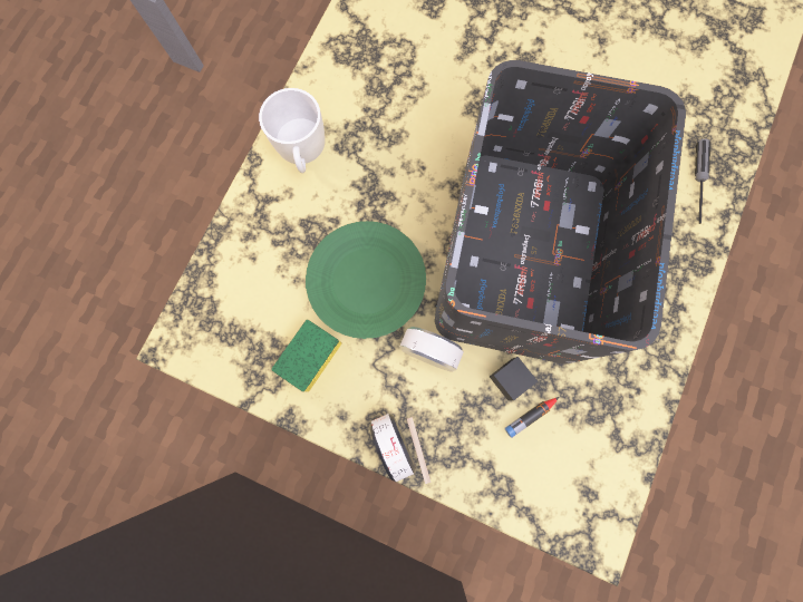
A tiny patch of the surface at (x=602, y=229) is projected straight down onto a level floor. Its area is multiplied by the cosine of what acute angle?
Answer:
About 89 deg.
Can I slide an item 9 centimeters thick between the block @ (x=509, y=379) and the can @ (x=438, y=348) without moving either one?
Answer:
Nope.
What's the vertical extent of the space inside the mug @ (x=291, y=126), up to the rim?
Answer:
About 7 centimeters.
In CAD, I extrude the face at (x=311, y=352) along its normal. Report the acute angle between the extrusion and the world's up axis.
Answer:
About 0 deg.
